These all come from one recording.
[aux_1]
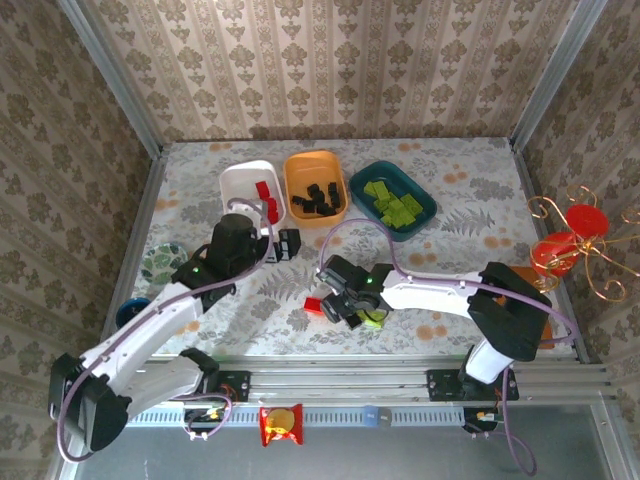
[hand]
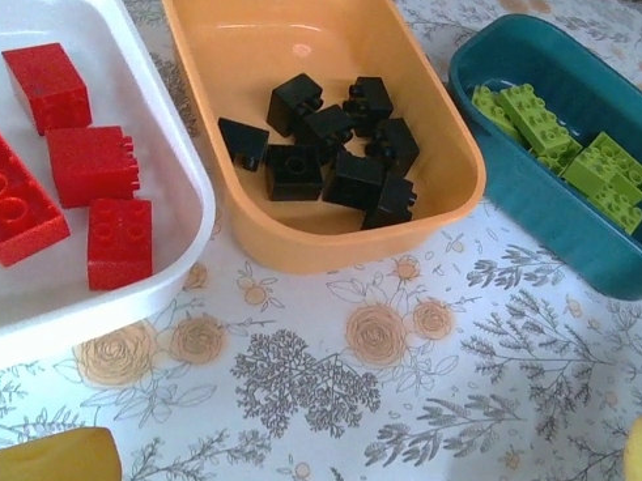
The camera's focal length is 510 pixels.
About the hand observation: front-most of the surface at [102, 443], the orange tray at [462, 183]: surface at [102, 443]
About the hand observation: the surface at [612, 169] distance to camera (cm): 39.0
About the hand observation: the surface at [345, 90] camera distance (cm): 40.7
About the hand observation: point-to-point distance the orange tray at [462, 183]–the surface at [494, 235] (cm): 7.5
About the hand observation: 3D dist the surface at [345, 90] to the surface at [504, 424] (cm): 27.1
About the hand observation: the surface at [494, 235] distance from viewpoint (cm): 37.8
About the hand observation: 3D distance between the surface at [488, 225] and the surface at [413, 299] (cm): 9.7
